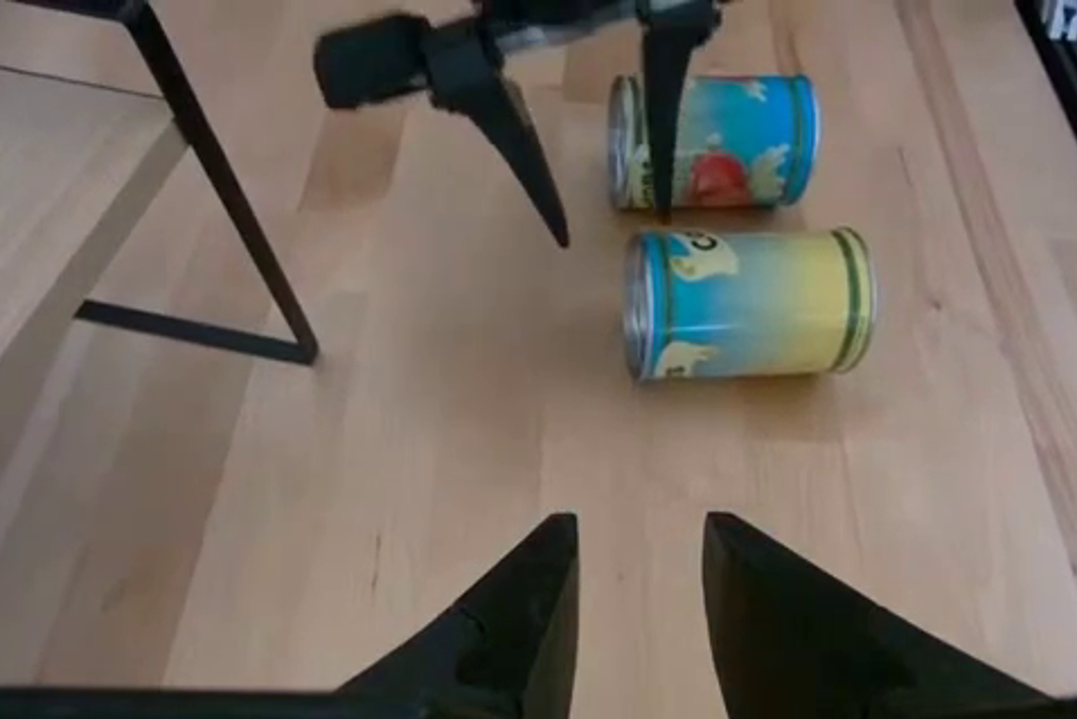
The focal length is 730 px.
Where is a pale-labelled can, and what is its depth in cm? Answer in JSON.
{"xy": [746, 303], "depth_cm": 30.9}
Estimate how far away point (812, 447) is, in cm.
34.2
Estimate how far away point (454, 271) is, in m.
0.386
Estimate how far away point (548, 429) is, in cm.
34.1
